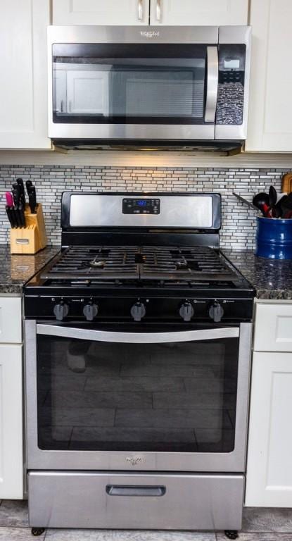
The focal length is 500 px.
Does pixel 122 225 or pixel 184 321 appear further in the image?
pixel 122 225

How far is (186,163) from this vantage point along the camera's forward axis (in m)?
2.27

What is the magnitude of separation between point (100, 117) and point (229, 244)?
34.2 inches

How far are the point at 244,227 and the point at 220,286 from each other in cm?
79

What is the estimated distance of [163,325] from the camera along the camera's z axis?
1.60 m

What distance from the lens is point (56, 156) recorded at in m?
2.26

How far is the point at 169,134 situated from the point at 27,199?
0.82 metres

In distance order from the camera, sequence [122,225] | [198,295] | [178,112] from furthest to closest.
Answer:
[122,225] > [178,112] > [198,295]

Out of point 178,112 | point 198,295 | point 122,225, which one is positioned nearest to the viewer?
point 198,295

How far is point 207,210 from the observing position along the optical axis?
87.7 inches

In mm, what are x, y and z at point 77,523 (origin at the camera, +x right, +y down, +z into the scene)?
(-238, 882, 1728)

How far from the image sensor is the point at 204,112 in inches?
73.1

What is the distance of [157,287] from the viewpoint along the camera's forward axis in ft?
5.22

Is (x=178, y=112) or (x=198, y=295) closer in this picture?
(x=198, y=295)

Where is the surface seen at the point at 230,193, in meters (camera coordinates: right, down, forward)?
(0.39, -0.36, 2.31)

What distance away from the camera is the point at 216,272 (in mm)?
1736

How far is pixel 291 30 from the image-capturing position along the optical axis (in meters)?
1.90

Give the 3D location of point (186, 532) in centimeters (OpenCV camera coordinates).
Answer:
(14, 92, 175)

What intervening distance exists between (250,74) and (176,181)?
23.0 inches

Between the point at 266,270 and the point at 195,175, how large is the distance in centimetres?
64

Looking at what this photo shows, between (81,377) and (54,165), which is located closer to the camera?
(81,377)

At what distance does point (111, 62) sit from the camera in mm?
1850

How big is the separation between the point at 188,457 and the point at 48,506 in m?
0.52
